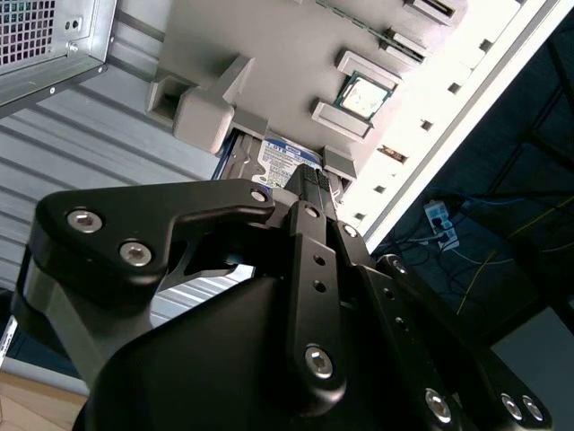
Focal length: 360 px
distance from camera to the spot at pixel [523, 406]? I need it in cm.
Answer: 7.9
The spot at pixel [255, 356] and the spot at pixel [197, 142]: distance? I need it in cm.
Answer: 16.2
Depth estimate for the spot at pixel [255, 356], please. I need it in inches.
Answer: 2.7
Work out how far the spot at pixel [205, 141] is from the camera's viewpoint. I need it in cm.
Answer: 20.6
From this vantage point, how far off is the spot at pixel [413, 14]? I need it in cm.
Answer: 28.5
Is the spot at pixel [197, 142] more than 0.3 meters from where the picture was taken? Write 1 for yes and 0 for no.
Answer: 0
